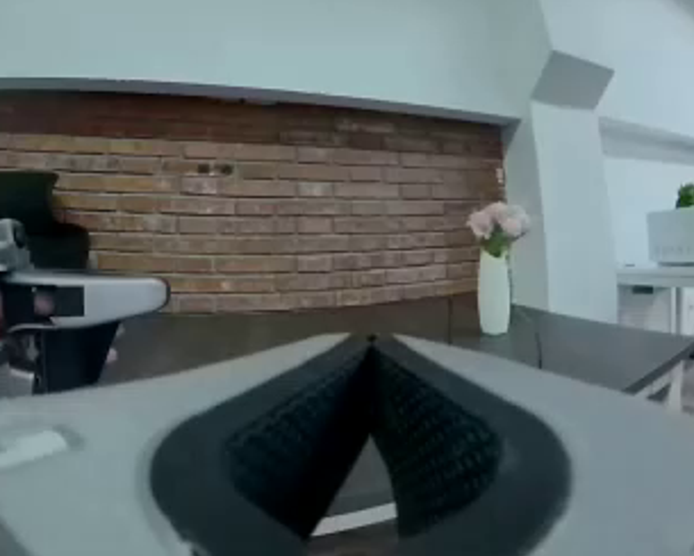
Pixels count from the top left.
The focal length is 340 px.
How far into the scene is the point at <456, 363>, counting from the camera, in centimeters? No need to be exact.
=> It's about 10 centimeters away.
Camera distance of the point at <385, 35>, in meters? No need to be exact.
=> Maybe 0.97 meters.
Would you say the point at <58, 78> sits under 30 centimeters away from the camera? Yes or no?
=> no
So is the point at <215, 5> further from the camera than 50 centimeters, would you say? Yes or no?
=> yes
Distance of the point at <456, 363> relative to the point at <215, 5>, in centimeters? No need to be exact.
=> Somewhere around 121 centimeters.
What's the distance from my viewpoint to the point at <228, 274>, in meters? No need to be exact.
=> Roughly 1.08 meters.
